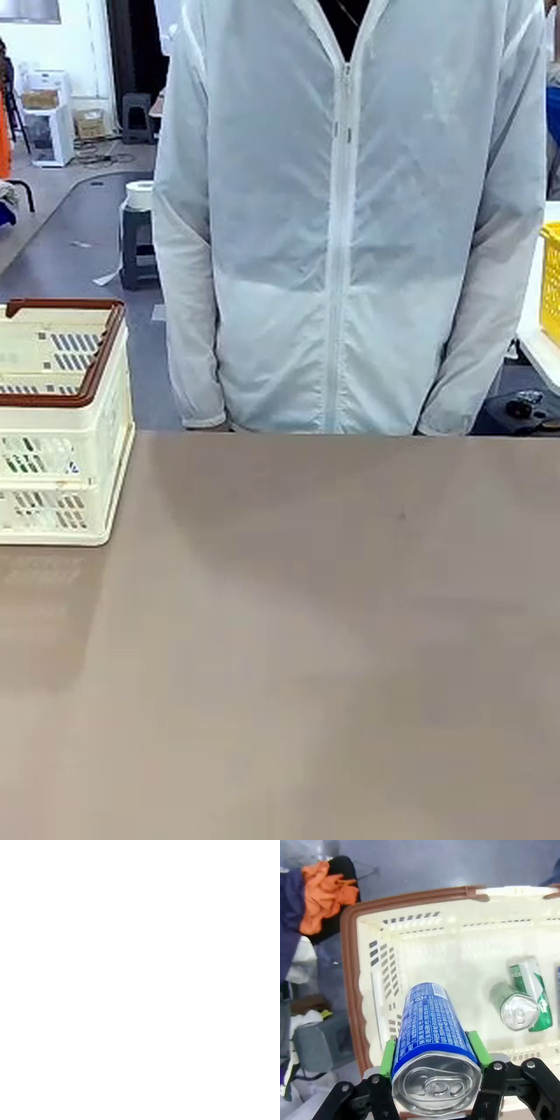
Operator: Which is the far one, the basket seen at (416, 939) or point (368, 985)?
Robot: The basket seen at (416, 939)
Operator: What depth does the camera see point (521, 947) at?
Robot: 37.1 cm
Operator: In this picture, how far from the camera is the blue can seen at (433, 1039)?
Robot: 11.4 cm
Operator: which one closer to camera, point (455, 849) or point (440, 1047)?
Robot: Point (440, 1047)
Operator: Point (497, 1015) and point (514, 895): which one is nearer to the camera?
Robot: Point (514, 895)
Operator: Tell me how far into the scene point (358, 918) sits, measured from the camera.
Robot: 22.1 cm
